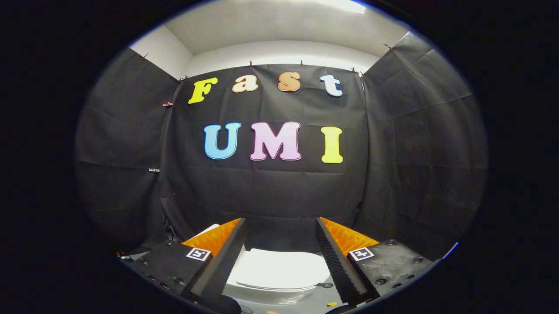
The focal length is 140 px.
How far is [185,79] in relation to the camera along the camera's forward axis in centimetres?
104.6

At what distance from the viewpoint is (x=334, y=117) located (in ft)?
3.289

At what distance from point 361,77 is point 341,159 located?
103.2cm

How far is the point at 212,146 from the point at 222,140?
3.67 inches

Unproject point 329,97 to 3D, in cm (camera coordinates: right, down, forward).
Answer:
(38.3, -62.2, 102.7)

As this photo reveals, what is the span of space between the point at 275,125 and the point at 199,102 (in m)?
0.769

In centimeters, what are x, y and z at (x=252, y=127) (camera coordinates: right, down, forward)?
(-22.5, -28.8, 98.4)

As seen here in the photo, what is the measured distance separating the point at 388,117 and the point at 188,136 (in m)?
1.612

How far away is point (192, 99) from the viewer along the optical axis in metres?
1.020

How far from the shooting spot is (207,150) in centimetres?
97.6

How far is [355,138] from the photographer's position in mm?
985

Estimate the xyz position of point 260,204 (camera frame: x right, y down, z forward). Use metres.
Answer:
(-0.158, 0.324, 0.931)

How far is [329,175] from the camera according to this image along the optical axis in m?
0.951

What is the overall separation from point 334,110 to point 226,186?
1.053 meters

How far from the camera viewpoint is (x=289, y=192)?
934 mm

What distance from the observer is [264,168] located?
3.122ft

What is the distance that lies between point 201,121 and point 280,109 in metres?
0.656

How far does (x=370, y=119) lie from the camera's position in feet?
3.218
